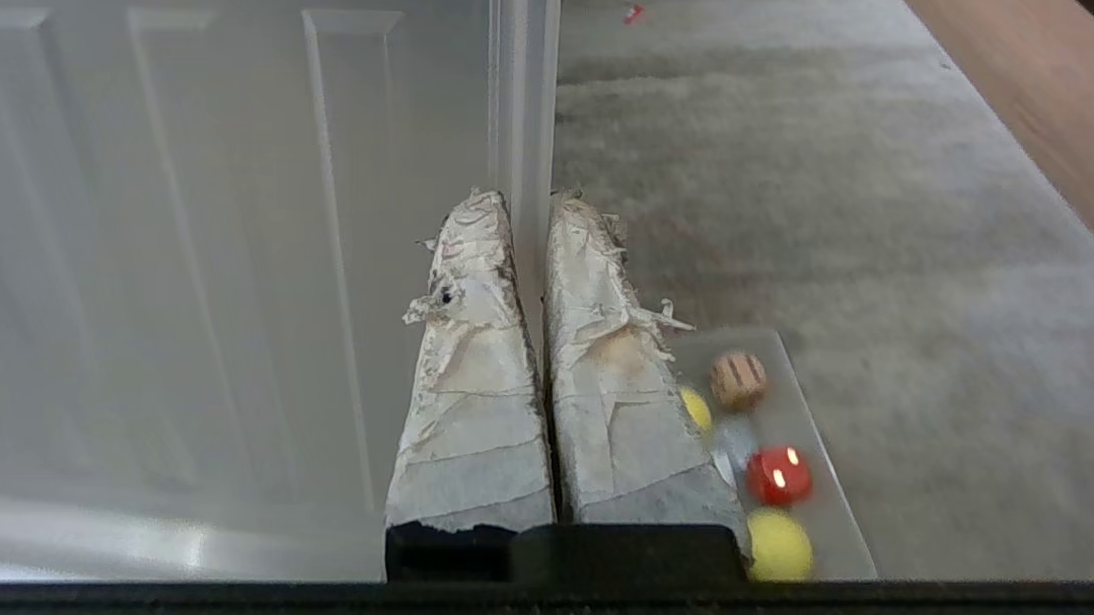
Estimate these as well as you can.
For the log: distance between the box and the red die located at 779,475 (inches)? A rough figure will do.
2in.
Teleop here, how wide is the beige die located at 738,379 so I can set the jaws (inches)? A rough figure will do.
2in.
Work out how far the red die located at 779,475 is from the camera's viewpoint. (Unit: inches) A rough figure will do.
26in.
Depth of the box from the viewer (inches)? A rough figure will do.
25in.
